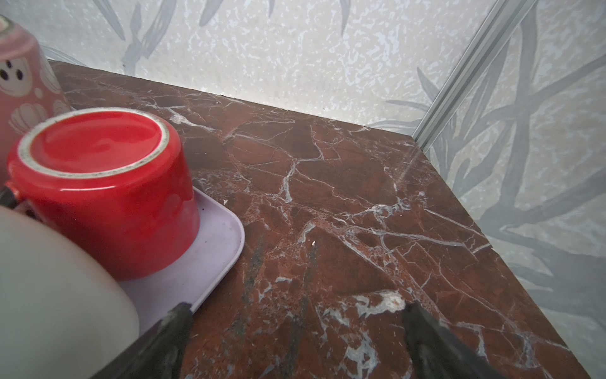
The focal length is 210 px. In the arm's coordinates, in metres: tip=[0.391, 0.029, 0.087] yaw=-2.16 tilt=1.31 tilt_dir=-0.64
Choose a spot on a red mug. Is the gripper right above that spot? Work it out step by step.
Red mug: pixel (105, 190)
Going straight down, the gripper lands at: (270, 360)
Offset right in the image ≈ -0.100 m
Offset up in the image ≈ 0.046 m
Image right, in the arm's axes = (cos(yaw), sin(yaw)) = (cos(-2.16), sin(-2.16)) = (-0.556, -0.831)
Image up, in the arm's axes = (-sin(yaw), cos(yaw)) = (0.831, -0.556)
Move = offset right × image right + offset up × image up = -0.100 × (-0.556, -0.831) + 0.046 × (0.831, -0.556) = (0.094, 0.058) m
New position = tip + move = (0.391, 0.029) + (0.094, 0.058) = (0.485, 0.087) m
Length of the move = √(0.094² + 0.058²) = 0.110 m
Lined up (within 0.02 m)? 0.110 ≥ 0.02, so no
